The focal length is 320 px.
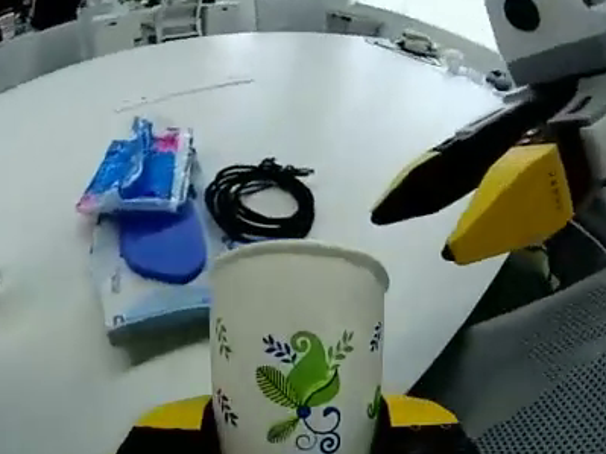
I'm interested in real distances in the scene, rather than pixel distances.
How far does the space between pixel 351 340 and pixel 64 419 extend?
200 mm

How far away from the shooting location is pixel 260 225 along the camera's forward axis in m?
0.278

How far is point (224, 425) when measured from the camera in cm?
8.3

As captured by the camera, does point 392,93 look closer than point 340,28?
Yes

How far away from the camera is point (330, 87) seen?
647 mm

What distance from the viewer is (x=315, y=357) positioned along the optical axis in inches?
3.18

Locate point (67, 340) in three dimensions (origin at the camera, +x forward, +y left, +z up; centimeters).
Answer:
(17.9, 17.4, -7.9)

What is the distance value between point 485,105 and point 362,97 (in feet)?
1.833

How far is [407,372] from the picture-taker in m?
0.207

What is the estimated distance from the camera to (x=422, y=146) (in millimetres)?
495

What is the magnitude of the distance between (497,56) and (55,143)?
8.623ft

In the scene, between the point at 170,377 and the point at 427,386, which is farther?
the point at 427,386

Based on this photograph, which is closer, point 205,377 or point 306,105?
point 205,377

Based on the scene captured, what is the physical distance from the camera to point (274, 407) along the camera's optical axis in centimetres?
7.7

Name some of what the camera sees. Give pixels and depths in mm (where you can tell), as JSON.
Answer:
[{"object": "coiled black cable", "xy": [260, 198]}, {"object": "white worktop", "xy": [29, 398]}, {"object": "blue pouch", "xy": [154, 269], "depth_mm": 226}, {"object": "paper cup", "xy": [298, 375], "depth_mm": 79}, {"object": "blue packet", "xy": [140, 167], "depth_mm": 266}]

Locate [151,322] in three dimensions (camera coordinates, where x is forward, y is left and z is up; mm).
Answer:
(180, 96, -59)

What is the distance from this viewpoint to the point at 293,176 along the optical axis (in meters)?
0.337

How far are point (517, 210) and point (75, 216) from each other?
355 millimetres
